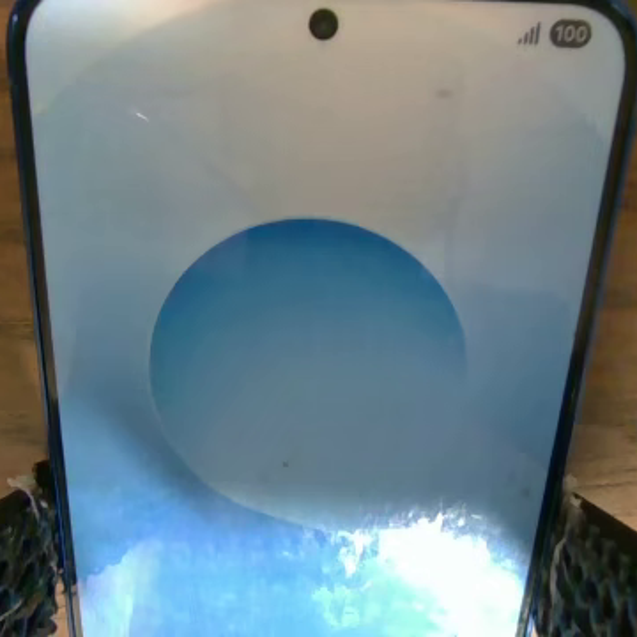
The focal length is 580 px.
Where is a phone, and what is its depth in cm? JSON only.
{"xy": [321, 170], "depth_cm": 6.9}
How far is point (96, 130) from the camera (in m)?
0.069
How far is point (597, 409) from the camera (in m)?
0.089
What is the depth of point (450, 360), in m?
0.077
